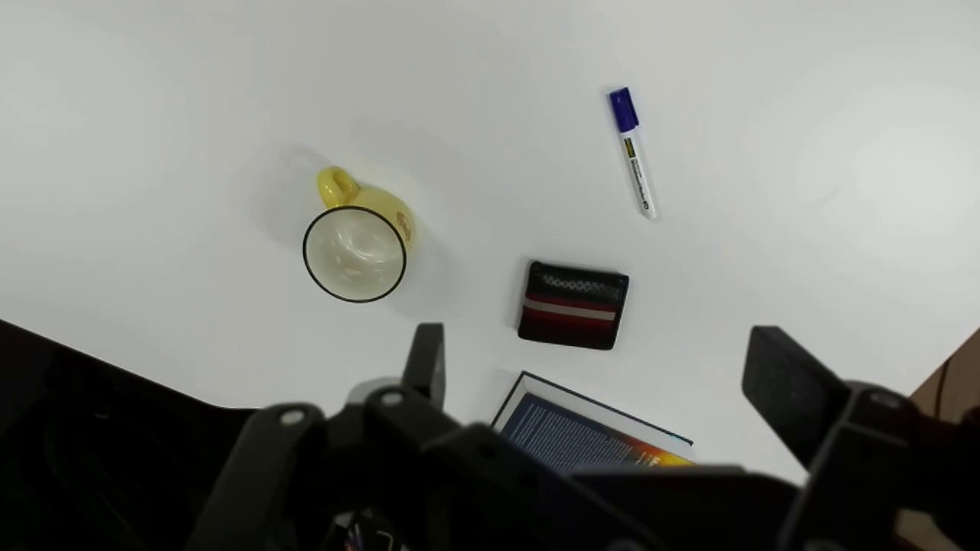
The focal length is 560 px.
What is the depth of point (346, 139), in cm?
55.8
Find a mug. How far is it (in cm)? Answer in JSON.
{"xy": [358, 238], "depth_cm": 59.4}
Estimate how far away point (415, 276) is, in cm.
61.8
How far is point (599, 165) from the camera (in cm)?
56.1
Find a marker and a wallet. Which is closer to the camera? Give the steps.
Marker: pixel (628, 123), depth ≈ 53.1 cm
Wallet: pixel (573, 297), depth ≈ 59.9 cm
Comparison: 53.1 < 59.9
Answer: marker
